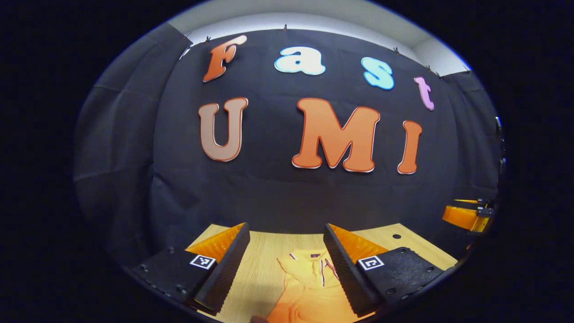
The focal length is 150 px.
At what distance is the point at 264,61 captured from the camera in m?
0.40

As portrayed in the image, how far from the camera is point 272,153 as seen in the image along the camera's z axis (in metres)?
0.44

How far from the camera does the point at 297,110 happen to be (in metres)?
0.43

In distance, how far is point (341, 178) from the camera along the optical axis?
0.46 meters

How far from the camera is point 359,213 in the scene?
1.613ft

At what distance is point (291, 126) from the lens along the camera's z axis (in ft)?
1.42

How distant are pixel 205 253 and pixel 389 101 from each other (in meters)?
0.67

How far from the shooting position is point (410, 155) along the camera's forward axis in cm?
45.1

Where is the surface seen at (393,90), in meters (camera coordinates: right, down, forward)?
(0.441, -0.343, 0.412)

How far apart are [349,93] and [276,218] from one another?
1.832 feet

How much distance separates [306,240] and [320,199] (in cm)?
19.6

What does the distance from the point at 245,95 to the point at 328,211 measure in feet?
1.77

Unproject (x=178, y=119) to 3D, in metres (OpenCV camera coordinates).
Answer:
(-0.411, -0.183, 0.413)

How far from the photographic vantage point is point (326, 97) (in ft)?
1.37
